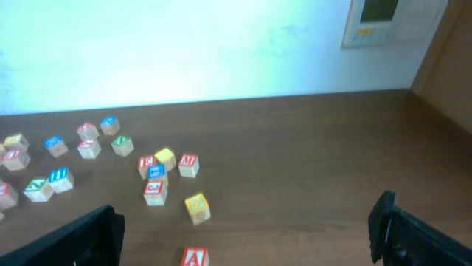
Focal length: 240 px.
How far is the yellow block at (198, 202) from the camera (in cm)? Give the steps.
True size ≈ 3.1 cm
Edges: (187, 207), (205, 199)
Apparent size = √((205 − 187)² + (207 − 199)²) = 20 px
Distance = focal length × true size ÷ apparent size = 240 × 3.1 ÷ 20 = 37.2 cm
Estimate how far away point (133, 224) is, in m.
0.391
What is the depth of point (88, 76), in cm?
63.3
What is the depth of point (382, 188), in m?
0.424
